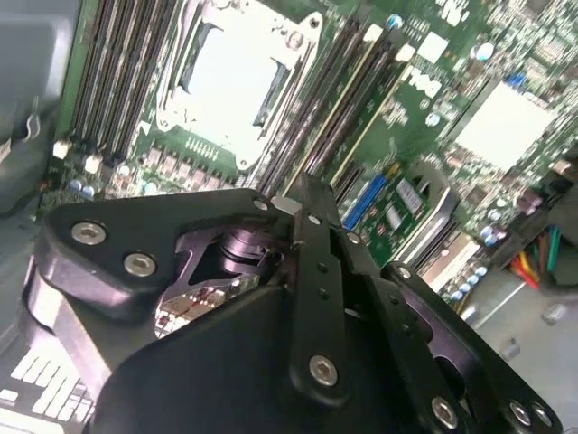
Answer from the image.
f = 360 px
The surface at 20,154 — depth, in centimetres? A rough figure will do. 21 cm
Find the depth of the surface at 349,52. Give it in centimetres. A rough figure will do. 21 cm
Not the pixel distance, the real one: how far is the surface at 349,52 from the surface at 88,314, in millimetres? 192 mm
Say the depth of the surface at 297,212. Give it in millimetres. 137 mm
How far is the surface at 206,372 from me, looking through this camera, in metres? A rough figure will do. 0.06 m
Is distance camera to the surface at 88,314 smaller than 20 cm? Yep
